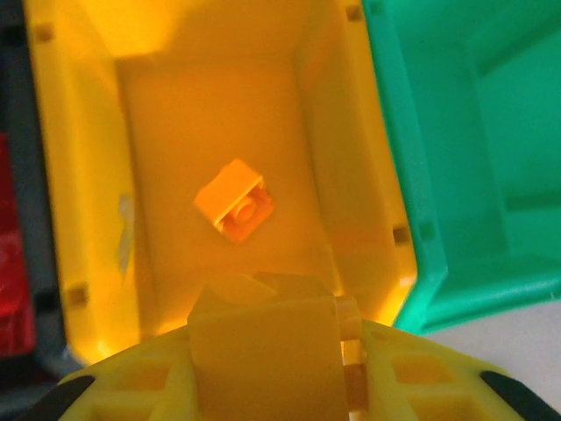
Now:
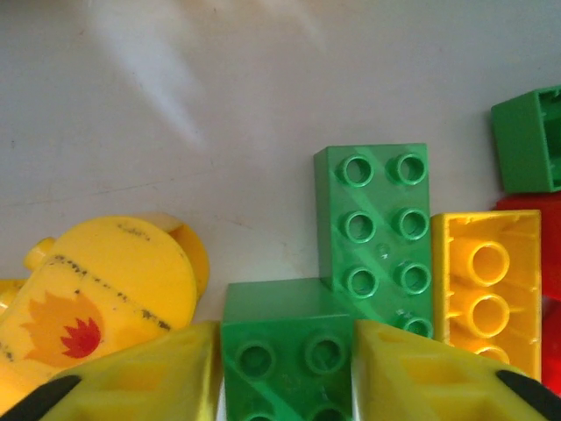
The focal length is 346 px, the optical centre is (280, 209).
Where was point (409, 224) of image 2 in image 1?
out of view
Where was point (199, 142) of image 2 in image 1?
out of view
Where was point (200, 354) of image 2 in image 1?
on the gripper
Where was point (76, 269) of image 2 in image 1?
out of view
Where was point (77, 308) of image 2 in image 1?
out of view
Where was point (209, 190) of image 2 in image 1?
out of view
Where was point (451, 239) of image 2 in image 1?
out of view
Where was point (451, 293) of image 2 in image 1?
out of view
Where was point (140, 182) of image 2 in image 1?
out of view
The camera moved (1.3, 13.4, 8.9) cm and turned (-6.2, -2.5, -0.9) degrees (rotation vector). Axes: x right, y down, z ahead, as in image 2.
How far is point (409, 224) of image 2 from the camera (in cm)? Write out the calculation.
In image 1: out of view, so can't triangulate
Depth: about 10.2 cm
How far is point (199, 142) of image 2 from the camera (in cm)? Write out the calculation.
In image 1: out of view, so can't triangulate
Depth: about 11.5 cm
